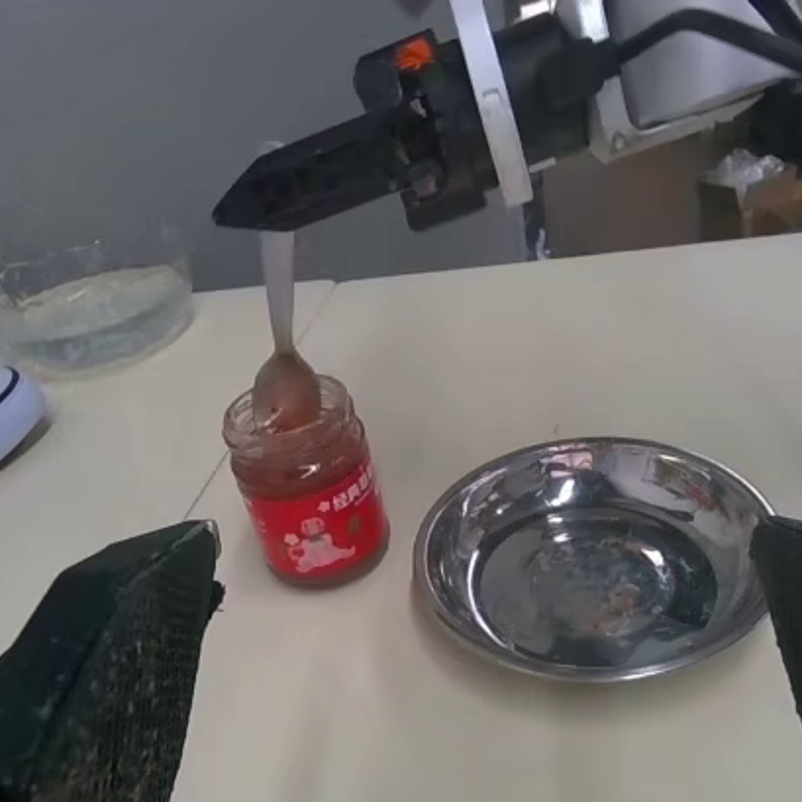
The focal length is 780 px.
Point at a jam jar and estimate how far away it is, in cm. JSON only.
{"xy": [308, 485], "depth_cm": 30.4}
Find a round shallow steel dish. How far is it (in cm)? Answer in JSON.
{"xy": [579, 559], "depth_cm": 31.8}
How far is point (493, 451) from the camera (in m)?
0.401
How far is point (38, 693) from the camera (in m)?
0.061
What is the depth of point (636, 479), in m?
0.332
